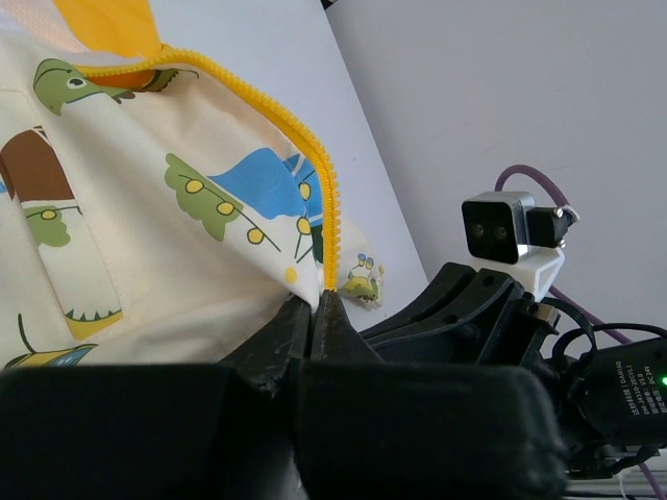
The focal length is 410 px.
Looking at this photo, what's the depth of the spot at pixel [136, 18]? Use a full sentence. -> The range from the camera to the spot at pixel [136, 18] is 13.8 in.
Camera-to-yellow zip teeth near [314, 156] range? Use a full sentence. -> The camera is separated from the yellow zip teeth near [314, 156] by 5.9 in.
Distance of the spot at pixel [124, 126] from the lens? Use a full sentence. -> Judging by eye, the spot at pixel [124, 126] is 6.1 in from the camera.
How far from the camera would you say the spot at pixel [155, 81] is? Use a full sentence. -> Measured from the camera, the spot at pixel [155, 81] is 7.0 in away.
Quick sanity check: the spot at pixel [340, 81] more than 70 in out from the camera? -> No
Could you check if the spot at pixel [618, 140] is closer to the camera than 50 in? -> Yes
